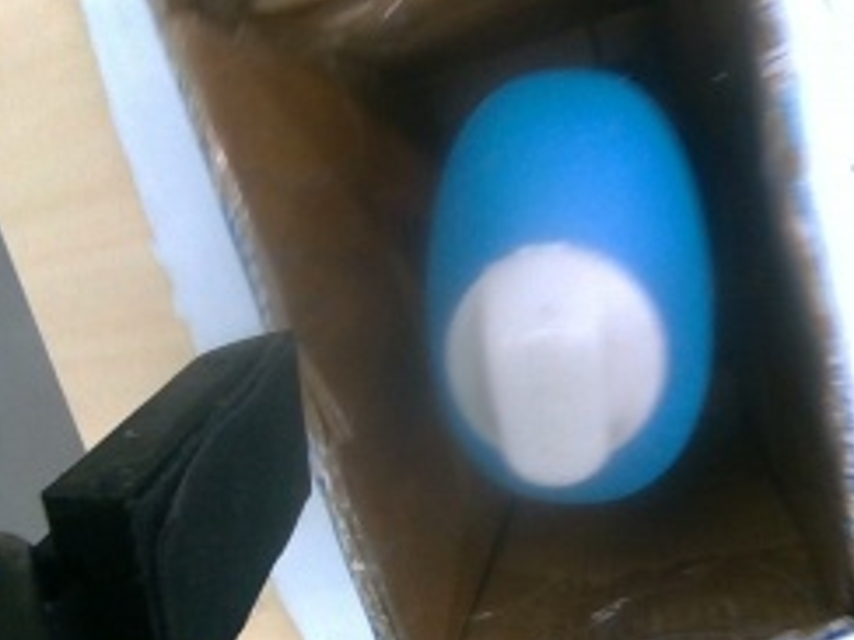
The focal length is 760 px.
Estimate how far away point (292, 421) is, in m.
0.10
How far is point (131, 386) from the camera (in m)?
0.35
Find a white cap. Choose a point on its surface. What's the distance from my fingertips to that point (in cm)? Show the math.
Where the fingertips would meet: at (587, 373), depth ~ 11.4 cm
White cap: at (554, 340), depth ~ 10.6 cm
Forward = object depth - fingertip depth = 10.6 - 11.4 = -0.8 cm
Right of the fingertips ~ -0.5 cm
Down from the fingertips ~ -0.5 cm
Straight-line distance = sqrt(forward**2 + right**2 + down**2) = sqrt((-0.8)**2 + (-0.5)**2 + (-0.5)**2) = 1.1 cm
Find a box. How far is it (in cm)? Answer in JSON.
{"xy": [355, 15], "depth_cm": 19.0}
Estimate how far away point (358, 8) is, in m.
0.19
